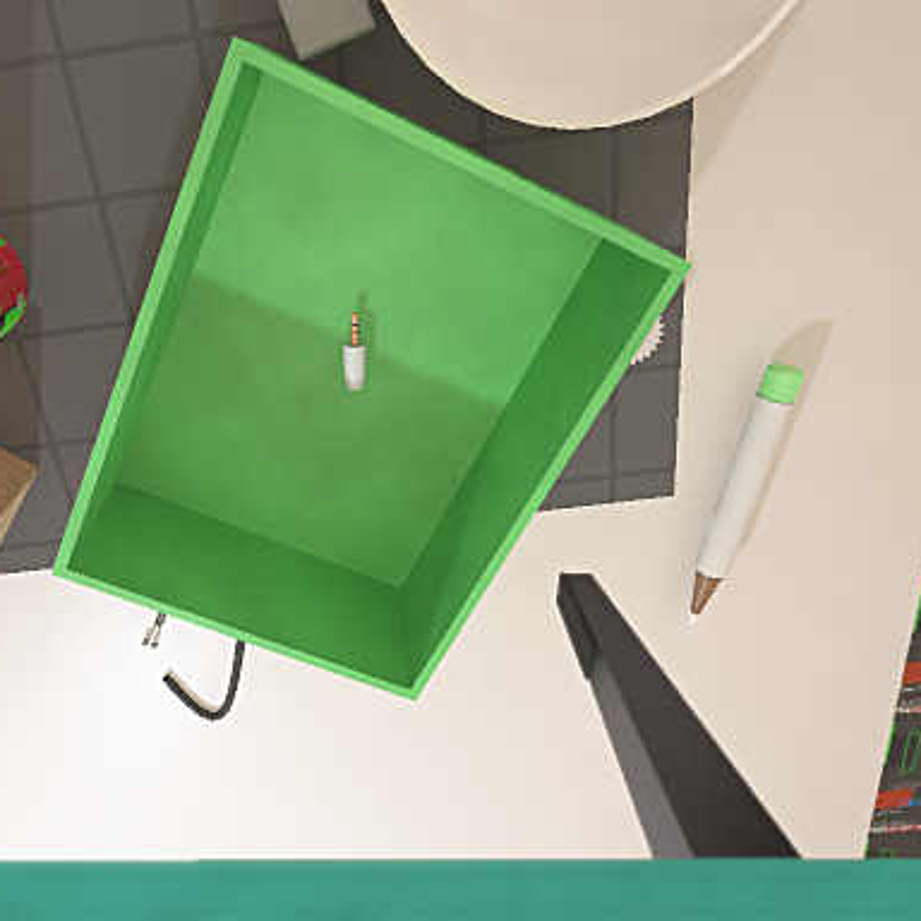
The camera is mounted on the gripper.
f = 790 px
Tell me the up/down offset of the cube at (324, 25) relative to the end effector's line of sight in the wrist image. Answer in cm. Tell me briefly. A correction of 10.2 centimetres up.
Looking at the image, is the marker at (744, 478) situated on the gripper's left or right? Tell me briefly. Should be right.
How much left-right adjustment before the fingers are lined up with the spot at (840, 411)? Answer in cm. Tell me briefly. Around 25.1 centimetres right.
Estimate how far the cube at (324, 25) sits to the left or right of the gripper tips. Answer in cm. Tell me briefly. Roughly 0.5 centimetres right for the cube at (324, 25).
What's the fingertip-to-target distance if the target is the plug at (353, 356)? Answer in cm. Tell me briefly. 22.1 centimetres away.
Alignment to the bolt at (152, 636), two components please: lateral and vertical. Answer in cm. Answer in a sentence. Correction is 9.5 centimetres left and 19.1 centimetres down.
